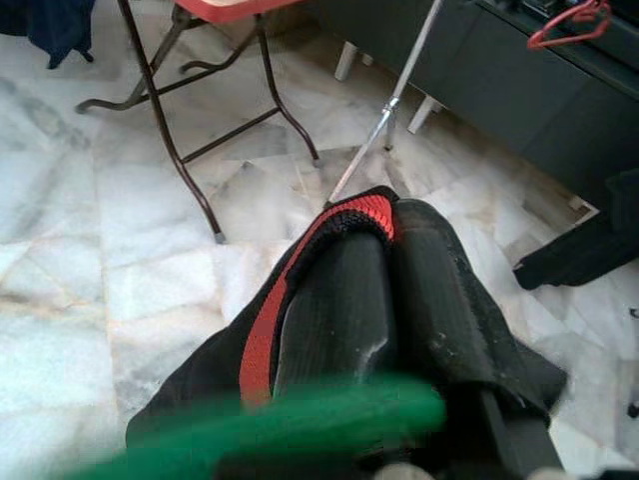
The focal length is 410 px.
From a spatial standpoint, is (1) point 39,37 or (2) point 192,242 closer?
(1) point 39,37

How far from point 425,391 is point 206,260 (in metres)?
1.024

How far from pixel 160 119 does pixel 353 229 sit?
1.024m

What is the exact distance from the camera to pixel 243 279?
40.97 inches

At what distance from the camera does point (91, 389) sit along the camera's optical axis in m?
0.818

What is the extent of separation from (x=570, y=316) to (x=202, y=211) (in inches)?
46.42

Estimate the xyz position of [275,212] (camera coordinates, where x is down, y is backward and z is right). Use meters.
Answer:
(-0.071, -1.187, -0.135)

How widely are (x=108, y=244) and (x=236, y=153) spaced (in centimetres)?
47.6

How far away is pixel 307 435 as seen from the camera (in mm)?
61

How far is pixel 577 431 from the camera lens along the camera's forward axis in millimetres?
1051

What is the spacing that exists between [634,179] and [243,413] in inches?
42.69

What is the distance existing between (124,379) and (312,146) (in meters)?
0.839

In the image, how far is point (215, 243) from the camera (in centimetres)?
107.5

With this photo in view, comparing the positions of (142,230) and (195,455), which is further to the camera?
(142,230)

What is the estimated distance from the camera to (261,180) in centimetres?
124.0

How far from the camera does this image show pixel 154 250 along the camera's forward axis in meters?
1.018

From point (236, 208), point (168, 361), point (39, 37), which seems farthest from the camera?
point (236, 208)

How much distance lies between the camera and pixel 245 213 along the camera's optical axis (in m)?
1.156

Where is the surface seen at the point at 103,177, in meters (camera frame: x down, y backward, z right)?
(-0.162, -1.097, -0.598)

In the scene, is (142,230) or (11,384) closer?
(11,384)

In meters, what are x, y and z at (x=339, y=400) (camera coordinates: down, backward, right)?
(0.026, -0.063, 0.003)

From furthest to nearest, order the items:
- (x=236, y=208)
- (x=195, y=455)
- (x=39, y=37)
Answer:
(x=236, y=208)
(x=39, y=37)
(x=195, y=455)

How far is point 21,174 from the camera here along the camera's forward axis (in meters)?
1.037
